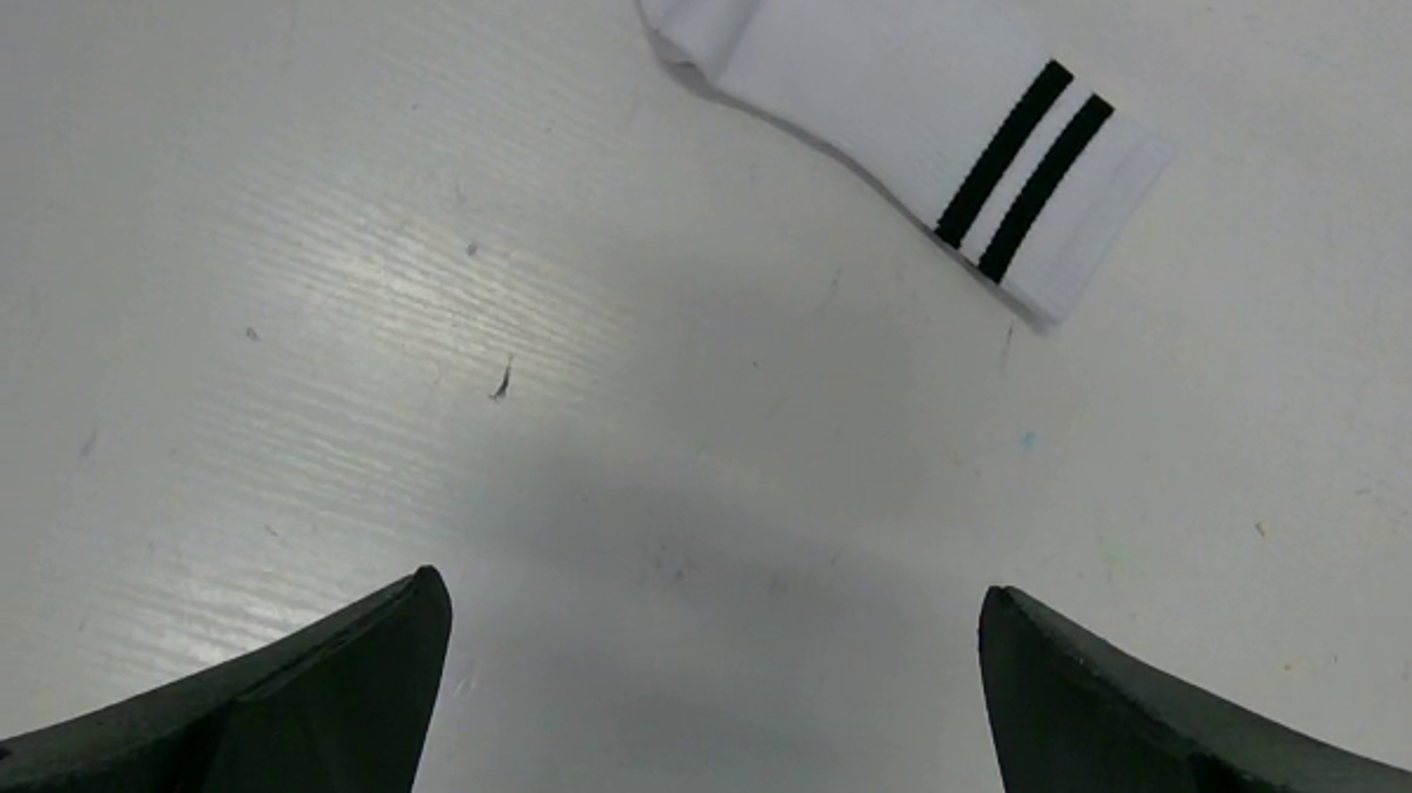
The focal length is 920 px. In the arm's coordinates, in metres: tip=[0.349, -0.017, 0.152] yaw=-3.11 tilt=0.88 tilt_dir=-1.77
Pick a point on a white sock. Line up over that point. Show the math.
White sock: pixel (843, 29)
Going straight down, the gripper lands at: (612, 534)
Error right in the picture ≈ 0.067 m
Error up in the picture ≈ 0.157 m
Picture right, in the arm's axes = (cos(yaw), sin(yaw)) = (cos(-3.11), sin(-3.11)) = (-1.000, -0.032)
Picture up, in the arm's axes = (-sin(yaw), cos(yaw)) = (0.032, -1.000)
Move = error right * picture right + error up * picture up = 0.067 * (-1.000, -0.032) + 0.157 * (0.032, -1.000) = (-0.062, -0.159) m
Target = tip + move = (0.349, -0.017) + (-0.062, -0.159) = (0.287, -0.176) m
Distance to move = sqrt((-0.062)^2 + (-0.159)^2) = 0.171 m
Lined up before moving (within 0.02 m)? 0.171 >= 0.02, so no
